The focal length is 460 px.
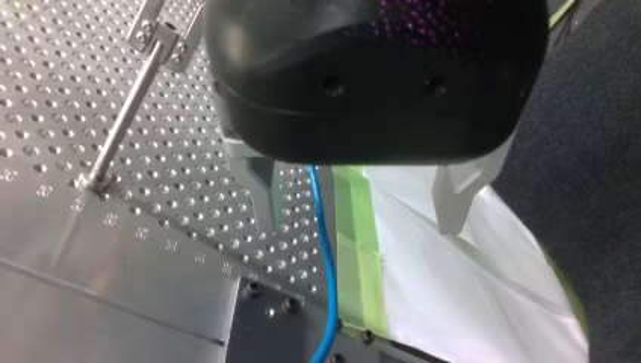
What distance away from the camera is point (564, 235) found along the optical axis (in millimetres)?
734

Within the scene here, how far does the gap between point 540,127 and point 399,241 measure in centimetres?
45.5

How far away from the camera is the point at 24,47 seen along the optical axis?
341 millimetres

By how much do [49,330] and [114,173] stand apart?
121 millimetres

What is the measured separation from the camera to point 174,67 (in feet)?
0.811

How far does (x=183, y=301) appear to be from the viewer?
279mm

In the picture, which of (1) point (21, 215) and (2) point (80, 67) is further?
(2) point (80, 67)

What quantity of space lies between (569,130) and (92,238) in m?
0.730

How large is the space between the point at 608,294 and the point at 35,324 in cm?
68.0

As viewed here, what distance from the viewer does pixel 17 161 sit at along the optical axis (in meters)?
0.275

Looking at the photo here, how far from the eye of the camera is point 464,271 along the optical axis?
21.25 inches

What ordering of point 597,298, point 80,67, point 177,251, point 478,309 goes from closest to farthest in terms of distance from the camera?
point 177,251, point 80,67, point 478,309, point 597,298

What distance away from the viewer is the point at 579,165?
730 mm

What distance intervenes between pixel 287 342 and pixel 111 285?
0.115m

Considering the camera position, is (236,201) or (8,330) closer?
(8,330)

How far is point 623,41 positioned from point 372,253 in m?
0.592

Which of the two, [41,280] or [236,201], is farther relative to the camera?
[236,201]

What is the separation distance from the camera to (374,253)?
437mm

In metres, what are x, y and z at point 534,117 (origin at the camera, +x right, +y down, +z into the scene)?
(0.366, -0.138, 0.808)

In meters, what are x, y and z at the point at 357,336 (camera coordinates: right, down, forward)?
(0.024, 0.107, 0.349)

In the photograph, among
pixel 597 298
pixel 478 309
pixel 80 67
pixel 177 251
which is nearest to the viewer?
pixel 177 251

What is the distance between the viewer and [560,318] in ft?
2.064

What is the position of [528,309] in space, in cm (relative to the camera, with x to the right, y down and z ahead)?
(26.0, 14.5, 59.1)
